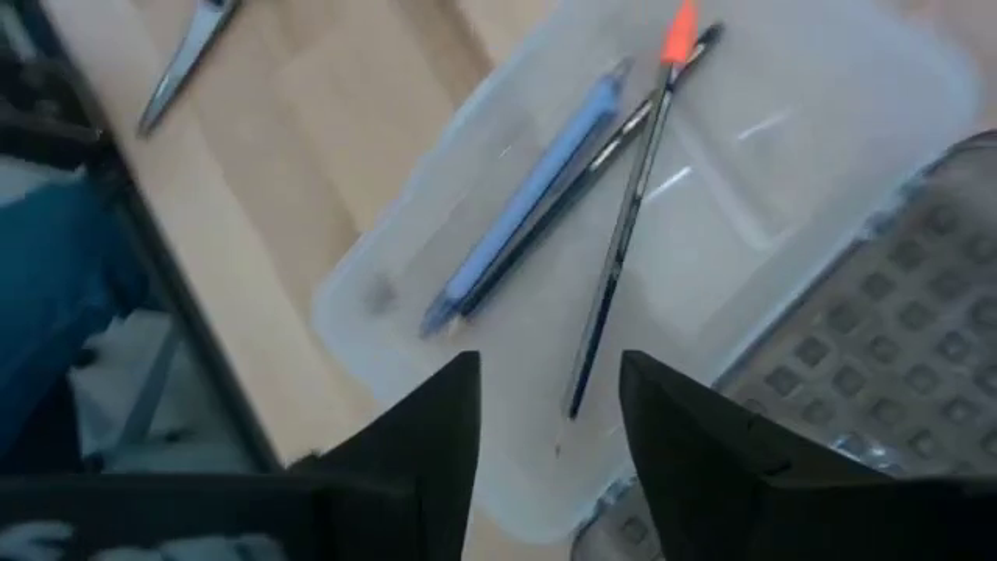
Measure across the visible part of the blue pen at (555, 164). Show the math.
Real size ≈ 14.5 cm
Opposite edges: (429, 335), (630, 64)
Size in pixels = √((630 − 429)² + (335 − 64)²) = 337 px
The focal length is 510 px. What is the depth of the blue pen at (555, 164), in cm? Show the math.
Depth = focal length × real size ÷ size in pixels = 510 × 14.5 ÷ 337 = 21.9 cm
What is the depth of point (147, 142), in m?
0.26
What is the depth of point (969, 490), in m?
0.04
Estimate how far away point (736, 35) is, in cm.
20.7
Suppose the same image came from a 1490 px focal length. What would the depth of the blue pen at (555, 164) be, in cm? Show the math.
Depth = focal length × real size ÷ size in pixels = 1490 × 14.5 ÷ 337 = 64.1 cm
